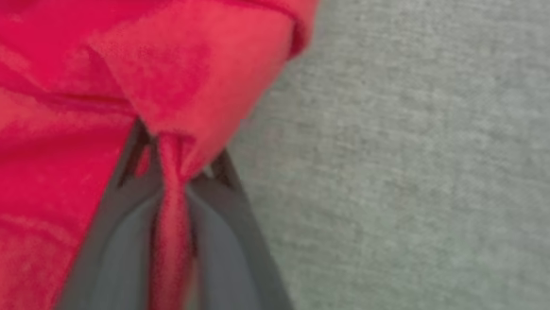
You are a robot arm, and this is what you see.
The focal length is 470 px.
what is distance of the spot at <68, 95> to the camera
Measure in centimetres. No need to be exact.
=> 12 cm, roughly.
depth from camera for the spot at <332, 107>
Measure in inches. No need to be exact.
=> It's roughly 5 in from the lens.
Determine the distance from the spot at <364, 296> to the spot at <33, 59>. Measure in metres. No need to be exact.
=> About 0.10 m.
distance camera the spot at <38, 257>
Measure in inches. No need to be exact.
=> Its depth is about 4 in.
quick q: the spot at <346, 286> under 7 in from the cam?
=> yes
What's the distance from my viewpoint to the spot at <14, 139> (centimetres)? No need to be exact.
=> Around 11 cm.
